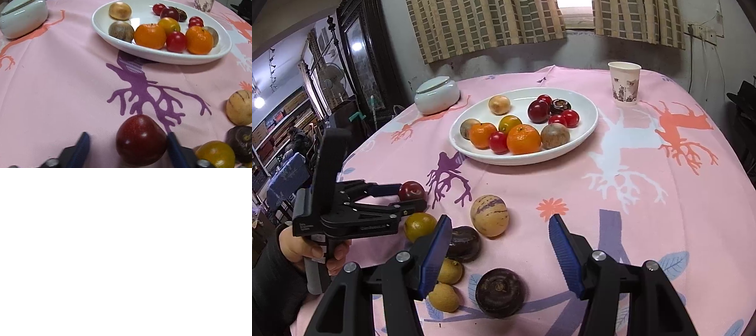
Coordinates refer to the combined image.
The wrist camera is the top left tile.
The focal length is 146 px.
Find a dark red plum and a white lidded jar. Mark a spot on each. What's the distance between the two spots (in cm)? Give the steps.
Dark red plum: at (140, 141), depth ~ 9.6 cm
White lidded jar: at (23, 15), depth ~ 22.4 cm
Offset across the image ~ 31.7 cm
Depth offset = 22.4 - 9.6 = 12.8 cm
Straight-line distance = sqrt(offset across the image**2 + depth offset**2) = sqrt(31.7**2 + 12.8**2) = 34.2 cm
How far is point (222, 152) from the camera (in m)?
0.09
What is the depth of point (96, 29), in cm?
18.6
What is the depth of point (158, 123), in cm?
13.6
